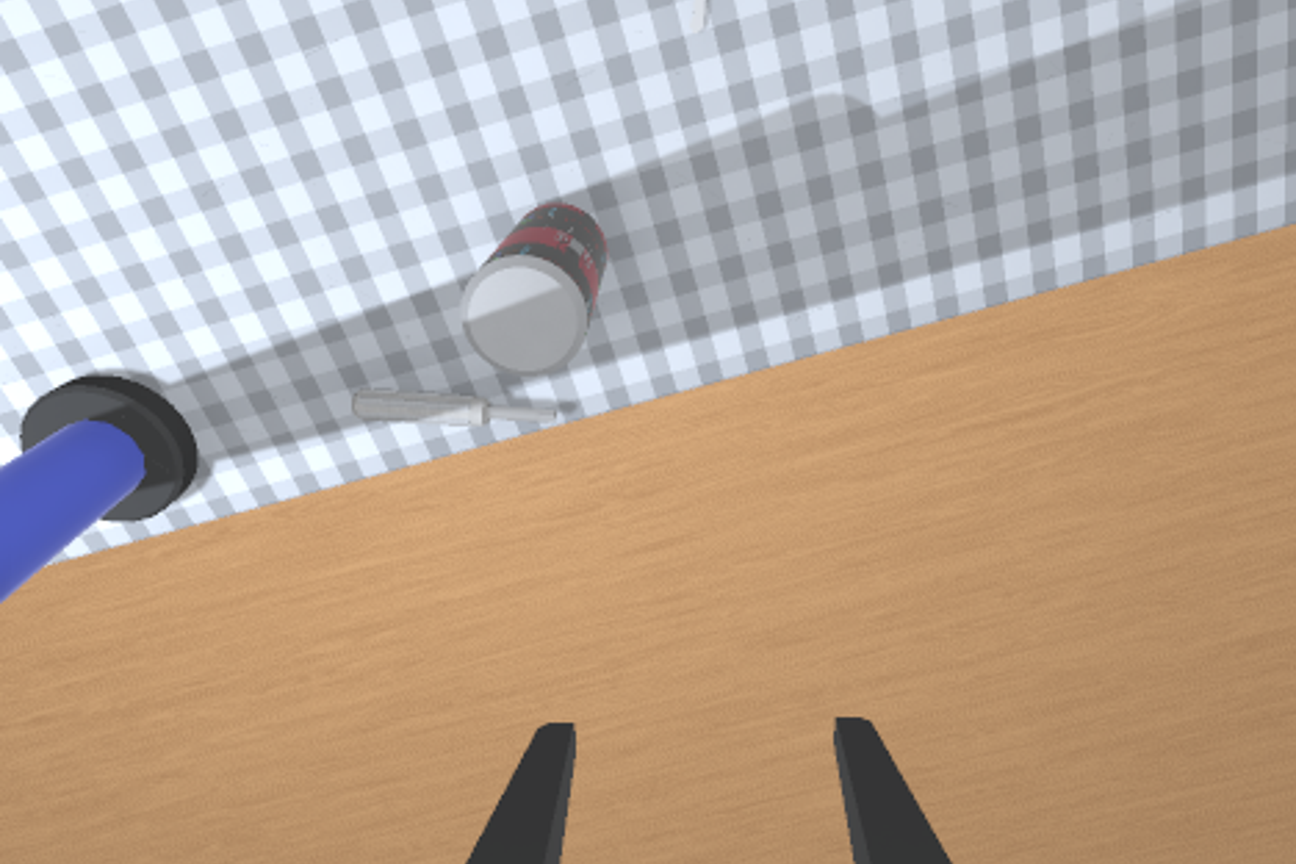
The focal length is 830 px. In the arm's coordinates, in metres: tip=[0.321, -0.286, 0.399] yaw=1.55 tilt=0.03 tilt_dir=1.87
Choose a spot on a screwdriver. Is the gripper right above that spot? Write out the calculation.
Screwdriver: at (438, 408)
Where the gripper would land: (675, 183)
Error right in the picture ~ -0.140 m
Error up in the picture ~ -0.123 m
Picture right, in the arm's axes = (cos(yaw), sin(yaw)) = (cos(1.55), sin(1.55)) = (0.021, 1.000)
Picture up, in the arm's axes = (-sin(yaw), cos(yaw)) = (-1.000, 0.021)
Move = error right * picture right + error up * picture up = -0.140 * (0.021, 1.000) + (-0.123) * (-1.000, 0.021) = (0.120, -0.143) m
Target = tip + move = (0.321, -0.286) + (0.120, -0.143) = (0.441, -0.429) m
Distance to move = sqrt(0.120**2 + (-0.143)**2) = 0.187 m
Lined up (within 0.02 m)? 0.187 >= 0.02, so no
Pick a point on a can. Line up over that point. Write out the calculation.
Can: at (535, 292)
Where the gripper would land: (675, 183)
Error right in the picture ~ -0.059 m
Error up in the picture ~ -0.023 m
Picture right, in the arm's axes = (cos(yaw), sin(yaw)) = (cos(1.55), sin(1.55)) = (0.021, 1.000)
Picture up, in the arm's axes = (-sin(yaw), cos(yaw)) = (-1.000, 0.021)
Move = error right * picture right + error up * picture up = -0.059 * (0.021, 1.000) + (-0.023) * (-1.000, 0.021) = (0.022, -0.059) m
Target = tip + move = (0.321, -0.286) + (0.022, -0.059) = (0.343, -0.345) m
Distance to move = sqrt(0.022**2 + (-0.059)**2) = 0.063 m
Lined up already (within 0.02 m)? 0.063 >= 0.02, so no
